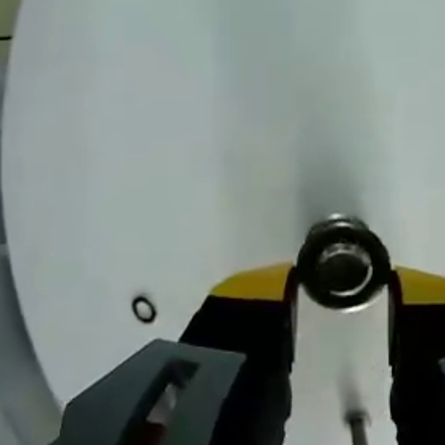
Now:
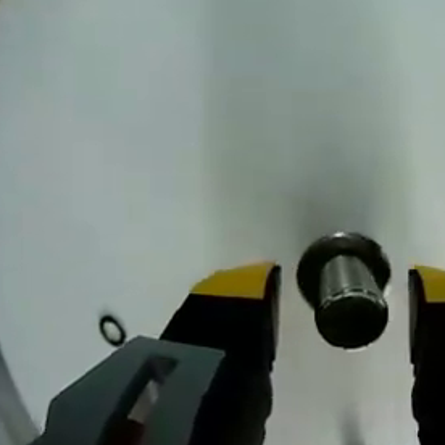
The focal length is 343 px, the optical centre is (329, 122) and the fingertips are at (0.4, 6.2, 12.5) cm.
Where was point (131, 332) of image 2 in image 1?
[161, 311]
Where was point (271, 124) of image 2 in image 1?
[274, 133]
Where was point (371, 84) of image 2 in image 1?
[358, 96]
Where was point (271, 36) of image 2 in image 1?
[270, 53]
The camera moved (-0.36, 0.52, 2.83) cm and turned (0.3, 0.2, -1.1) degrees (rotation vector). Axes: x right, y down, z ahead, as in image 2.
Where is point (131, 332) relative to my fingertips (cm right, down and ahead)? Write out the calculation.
In image 1: (161, 311)
Lens distortion: too large to triangulate
Depth by eye ≈ 12.8 cm
Right of the camera ≈ -10.1 cm
Down from the camera ≈ 10.7 cm
Offset = (right, down, depth) - fingertips = (-10.1, 10.7, 12.8) - (0.4, 6.2, 12.5) = (-10.5, 4.5, 0.3) cm
Between the fingers? no
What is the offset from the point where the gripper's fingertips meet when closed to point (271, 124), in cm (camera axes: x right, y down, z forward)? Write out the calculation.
In image 1: (274, 133)
Lens distortion: small
Without the rotation = (274, 133) rotated by (-0.3, -0.2, 1.1) degrees = (273, 134)
Disparity in y = 134 - 124 = 10 px
Pixels from centre = 134 - 122 = 12 px
Depth = (focal length * move down - pixels from centre * move ahead) / disparity = (343 * 0.52 - 12 * 2.83) / 10 = (178.36 - 33.96) / 10 = 144.4 / 10 = 14.4 cm
Right of the camera = (x - centre x) * depth / focal length = (271 - 329) * 14.4 / 343 = -2.4 cm
Down from the camera = (y - centre y) * depth / focal length = (124 - 122) * 14.4 / 343 = 0.1 cm
Offset = (right, down, depth) - fingertips = (-2.4, 0.1, 14.4) - (0.4, 6.2, 12.5) = (-2.8, -6.1, 1.9) cm
Between the fingers? no
